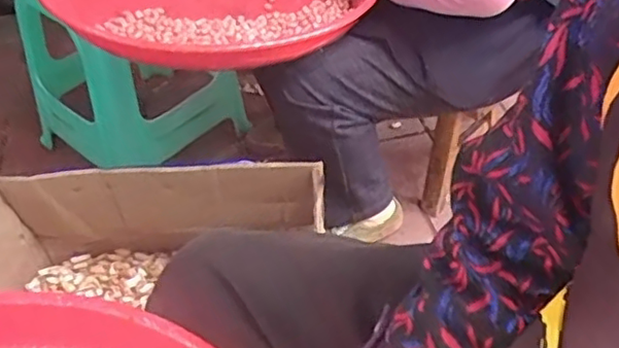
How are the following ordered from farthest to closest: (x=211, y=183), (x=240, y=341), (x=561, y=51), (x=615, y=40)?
(x=211, y=183)
(x=240, y=341)
(x=561, y=51)
(x=615, y=40)

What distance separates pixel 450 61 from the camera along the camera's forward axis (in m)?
0.907

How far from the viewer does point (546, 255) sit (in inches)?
13.11

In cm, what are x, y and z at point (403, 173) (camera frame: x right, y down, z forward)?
(19.8, -0.2, 131.3)

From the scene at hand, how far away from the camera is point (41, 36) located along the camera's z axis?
1.203 meters

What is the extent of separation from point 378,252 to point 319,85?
0.451 metres

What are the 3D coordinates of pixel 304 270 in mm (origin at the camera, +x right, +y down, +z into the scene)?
(-4, 75, 495)

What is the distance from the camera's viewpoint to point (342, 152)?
963mm

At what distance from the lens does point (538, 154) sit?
299mm

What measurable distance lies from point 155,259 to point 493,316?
761mm

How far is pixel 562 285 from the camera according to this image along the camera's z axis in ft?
1.080

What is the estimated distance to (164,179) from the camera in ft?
2.717

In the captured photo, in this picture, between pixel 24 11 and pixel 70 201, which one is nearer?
pixel 70 201

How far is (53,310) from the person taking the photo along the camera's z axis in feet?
1.656

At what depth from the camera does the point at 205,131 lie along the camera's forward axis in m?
1.286

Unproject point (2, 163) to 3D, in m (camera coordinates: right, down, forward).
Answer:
(-0.668, -0.025, 1.368)

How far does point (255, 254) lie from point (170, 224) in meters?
0.447

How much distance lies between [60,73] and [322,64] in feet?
2.222

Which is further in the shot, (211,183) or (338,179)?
(338,179)

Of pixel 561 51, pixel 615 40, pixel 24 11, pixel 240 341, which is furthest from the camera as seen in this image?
pixel 24 11

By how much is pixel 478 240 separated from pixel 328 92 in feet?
1.927

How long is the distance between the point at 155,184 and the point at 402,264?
453mm

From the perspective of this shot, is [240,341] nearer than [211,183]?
Yes
